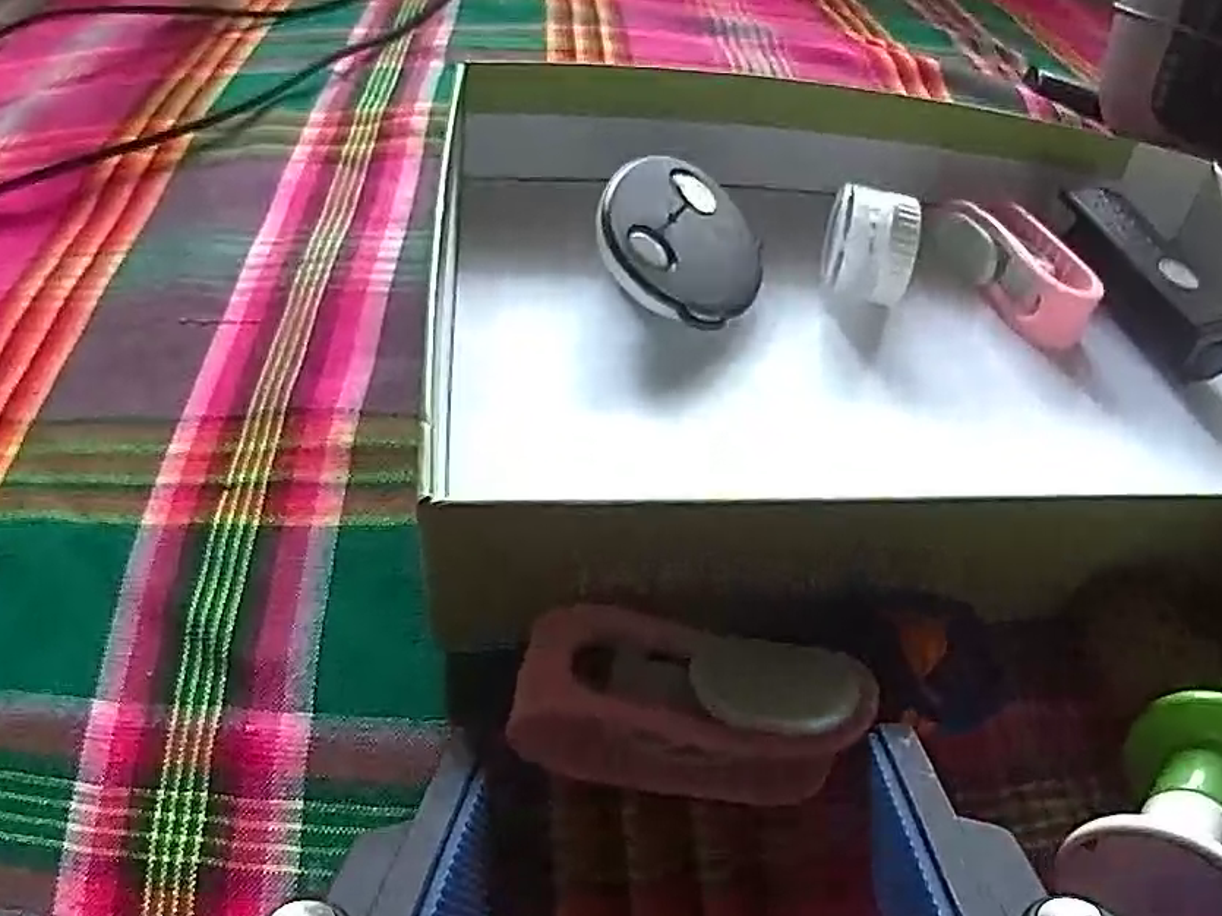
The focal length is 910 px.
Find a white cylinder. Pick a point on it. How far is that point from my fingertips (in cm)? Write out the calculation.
Where the fingertips would meet: pixel (680, 752), depth ≈ 13.1 cm
White cylinder: pixel (871, 245), depth ≈ 19.3 cm
Ahead = object depth - fingertip depth = 19.3 - 13.1 = 6.2 cm
Right of the fingertips ≈ 4.3 cm
Down from the fingertips ≈ -9.6 cm
Total distance = √(ahead² + right² + down²) = √(6.2² + 4.3² + (-9.6)²) = 12.2 cm
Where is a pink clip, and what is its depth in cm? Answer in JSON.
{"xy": [1026, 268], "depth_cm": 20.7}
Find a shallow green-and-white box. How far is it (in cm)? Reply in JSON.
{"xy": [918, 518], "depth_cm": 12.5}
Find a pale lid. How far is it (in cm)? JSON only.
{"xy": [695, 701], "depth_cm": 11.9}
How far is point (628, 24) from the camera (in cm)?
31.7
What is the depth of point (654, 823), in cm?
12.6
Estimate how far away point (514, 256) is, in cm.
20.2
